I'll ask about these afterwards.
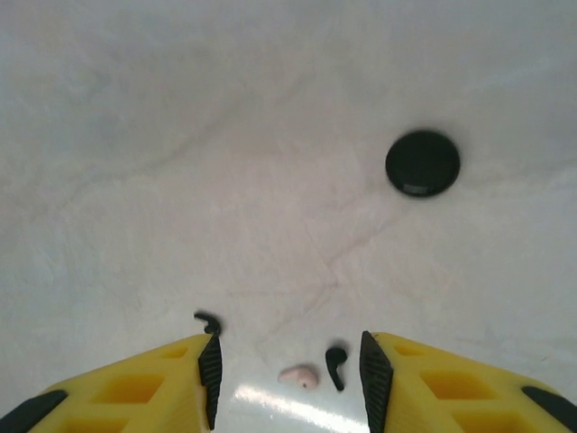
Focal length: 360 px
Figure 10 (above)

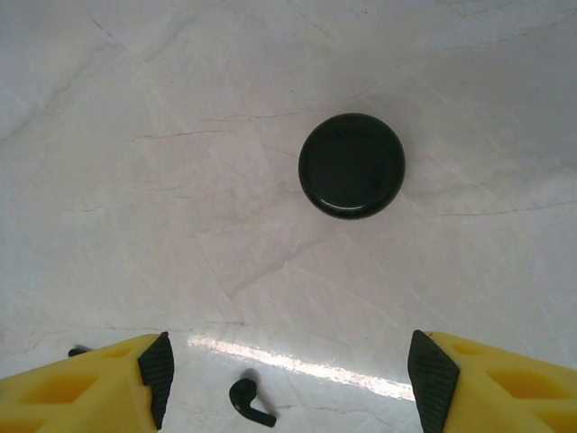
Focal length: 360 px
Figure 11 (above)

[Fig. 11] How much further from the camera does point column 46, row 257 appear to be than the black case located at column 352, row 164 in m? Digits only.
0.090
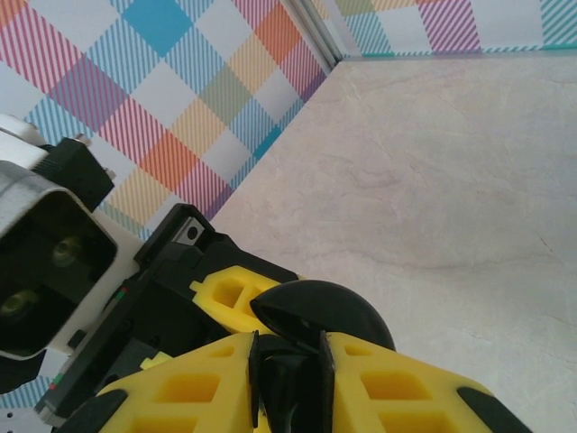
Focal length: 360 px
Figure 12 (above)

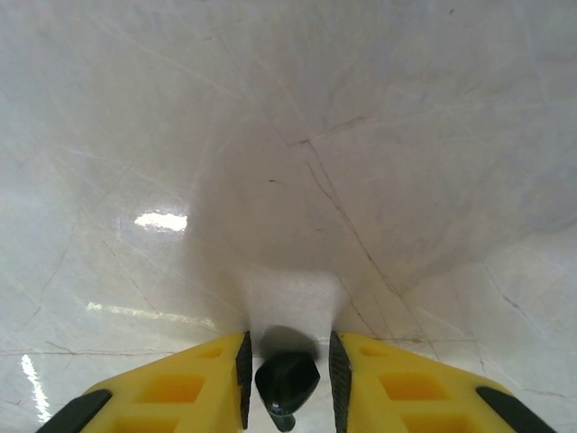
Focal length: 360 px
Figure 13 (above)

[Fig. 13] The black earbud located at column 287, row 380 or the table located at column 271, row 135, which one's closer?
table
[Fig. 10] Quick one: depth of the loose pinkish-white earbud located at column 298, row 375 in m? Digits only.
0.280
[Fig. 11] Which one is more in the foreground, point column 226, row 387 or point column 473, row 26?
point column 473, row 26
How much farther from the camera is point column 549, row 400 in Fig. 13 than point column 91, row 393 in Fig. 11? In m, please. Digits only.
0.035
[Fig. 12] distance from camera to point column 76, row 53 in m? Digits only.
0.549
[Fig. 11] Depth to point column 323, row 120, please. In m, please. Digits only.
0.180
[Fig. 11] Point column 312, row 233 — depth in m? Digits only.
0.188
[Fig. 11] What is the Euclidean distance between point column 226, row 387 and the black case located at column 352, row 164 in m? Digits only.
0.153
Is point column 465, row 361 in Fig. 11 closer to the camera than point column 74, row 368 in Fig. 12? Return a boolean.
true
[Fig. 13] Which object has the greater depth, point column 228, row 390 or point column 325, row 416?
point column 325, row 416
